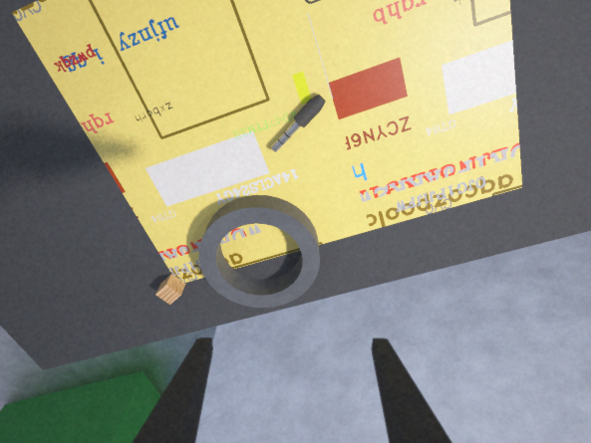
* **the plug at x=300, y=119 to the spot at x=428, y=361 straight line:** 54.9 centimetres
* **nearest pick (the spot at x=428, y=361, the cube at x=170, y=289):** the cube at x=170, y=289
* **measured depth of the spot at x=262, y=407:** 70.4 centimetres
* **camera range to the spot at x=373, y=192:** 33.1 centimetres
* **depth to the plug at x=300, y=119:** 29.1 centimetres
